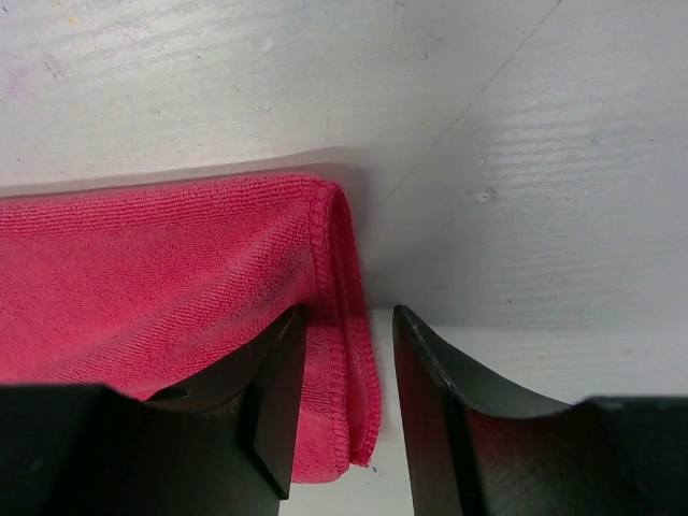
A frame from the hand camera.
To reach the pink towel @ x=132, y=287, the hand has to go left.
